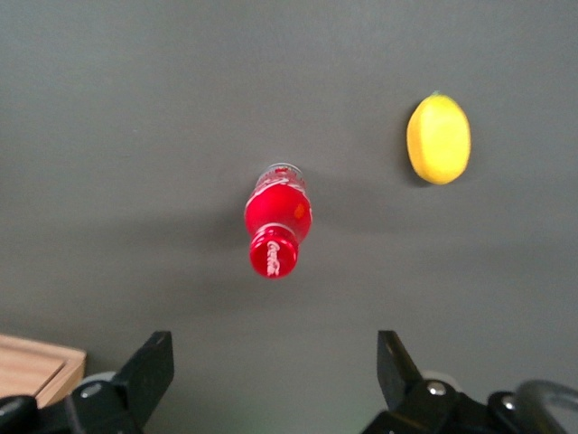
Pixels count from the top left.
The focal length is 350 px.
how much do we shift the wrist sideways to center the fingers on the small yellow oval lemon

Right 14.1 centimetres

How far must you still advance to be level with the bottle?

7.0 centimetres

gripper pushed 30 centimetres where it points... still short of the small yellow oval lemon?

No

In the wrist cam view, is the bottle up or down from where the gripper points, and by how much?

Up 5.0 centimetres

